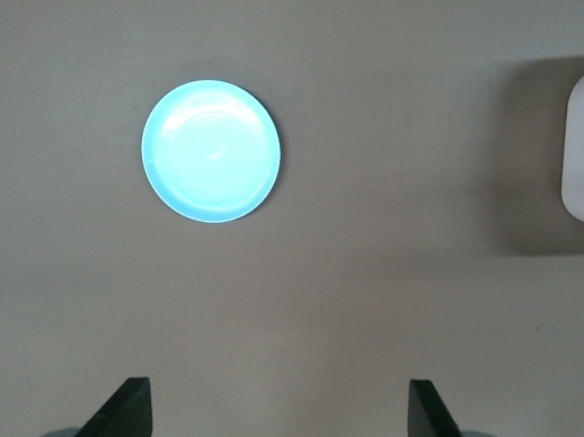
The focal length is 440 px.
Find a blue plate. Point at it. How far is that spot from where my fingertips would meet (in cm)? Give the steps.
Where the fingertips would meet: at (279, 404), depth ≈ 16.4 cm
Blue plate: at (211, 146), depth ≈ 58.3 cm
Ahead = object depth - fingertip depth = 58.3 - 16.4 = 41.9 cm
Right of the fingertips ≈ -11.7 cm
Down from the fingertips ≈ -18.6 cm
Straight-line distance = √(ahead² + right² + down²) = √(41.9² + (-11.7)² + (-18.6)²) = 47.3 cm
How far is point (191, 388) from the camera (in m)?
0.67
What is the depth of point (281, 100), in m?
0.57
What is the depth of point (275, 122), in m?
0.58
